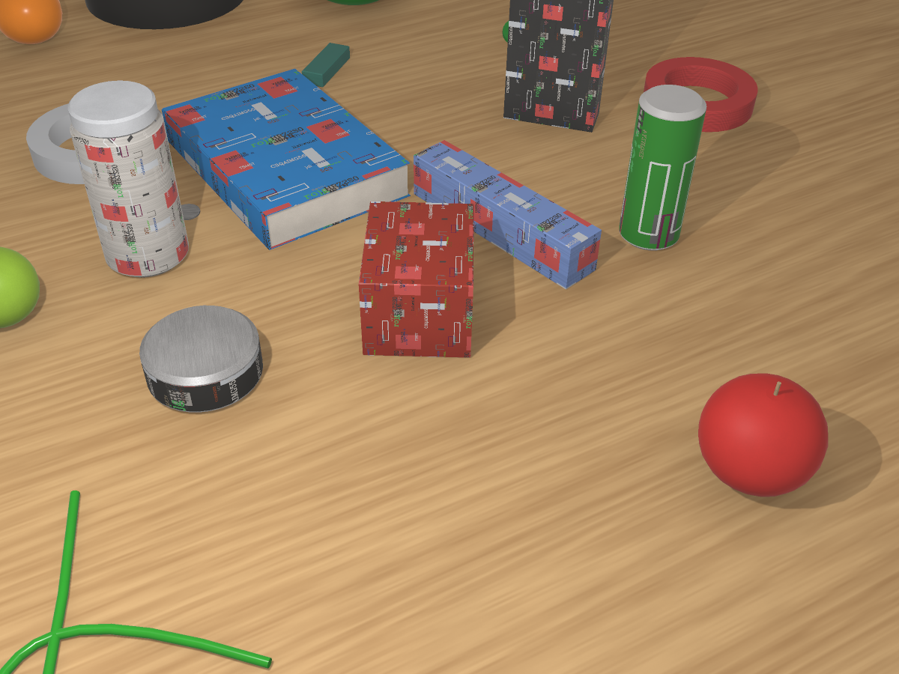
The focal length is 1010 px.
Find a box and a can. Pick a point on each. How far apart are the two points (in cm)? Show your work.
Box: at (417, 279), depth ≈ 72.3 cm
Can: at (661, 165), depth ≈ 80.7 cm
Offset in the image plane ≈ 21.6 cm
Depth offset = 80.7 - 72.3 = 8.4 cm
Straight-line distance = √(offset in the image plane² + depth offset²) = √(21.6² + 8.4²) = 23.2 cm
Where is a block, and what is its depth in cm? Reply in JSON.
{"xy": [327, 64], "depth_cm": 107.8}
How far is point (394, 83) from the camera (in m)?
1.080
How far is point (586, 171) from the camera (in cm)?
96.0
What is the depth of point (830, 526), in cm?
65.4
